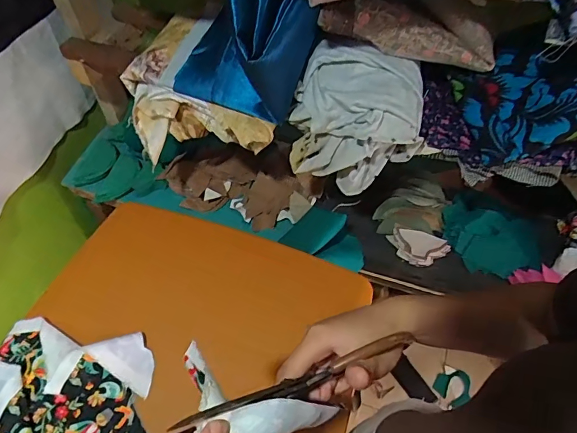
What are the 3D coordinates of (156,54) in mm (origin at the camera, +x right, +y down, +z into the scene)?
(-204, -250, 641)

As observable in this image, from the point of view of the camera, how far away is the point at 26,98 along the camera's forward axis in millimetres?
804

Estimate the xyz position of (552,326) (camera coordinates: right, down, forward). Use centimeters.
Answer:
(22.9, 9.5, 36.2)

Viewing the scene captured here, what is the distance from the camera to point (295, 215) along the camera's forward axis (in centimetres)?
82.8

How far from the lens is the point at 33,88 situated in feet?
2.677

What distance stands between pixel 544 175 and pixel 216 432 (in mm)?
554

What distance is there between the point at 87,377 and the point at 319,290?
1.101 feet

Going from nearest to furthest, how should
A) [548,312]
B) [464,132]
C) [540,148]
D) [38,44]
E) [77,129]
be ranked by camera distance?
1. [548,312]
2. [540,148]
3. [464,132]
4. [38,44]
5. [77,129]

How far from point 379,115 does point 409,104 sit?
0.154 ft

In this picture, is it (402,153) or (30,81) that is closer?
(402,153)

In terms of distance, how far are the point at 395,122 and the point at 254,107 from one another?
203 millimetres

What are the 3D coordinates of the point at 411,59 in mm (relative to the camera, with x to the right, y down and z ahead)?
(177, -225, 598)

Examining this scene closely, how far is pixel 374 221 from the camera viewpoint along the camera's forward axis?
83.4cm

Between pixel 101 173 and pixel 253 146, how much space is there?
0.419 meters

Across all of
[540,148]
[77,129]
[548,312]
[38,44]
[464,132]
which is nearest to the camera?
[548,312]

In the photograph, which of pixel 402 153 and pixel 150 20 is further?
pixel 150 20

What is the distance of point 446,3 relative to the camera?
1.806ft

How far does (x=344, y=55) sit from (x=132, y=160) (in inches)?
20.69

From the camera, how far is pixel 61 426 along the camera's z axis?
527mm

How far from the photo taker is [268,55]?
0.502 metres

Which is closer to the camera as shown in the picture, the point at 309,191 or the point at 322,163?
the point at 322,163

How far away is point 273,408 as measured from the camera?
26.9 cm

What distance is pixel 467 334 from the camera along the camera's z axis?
369 mm
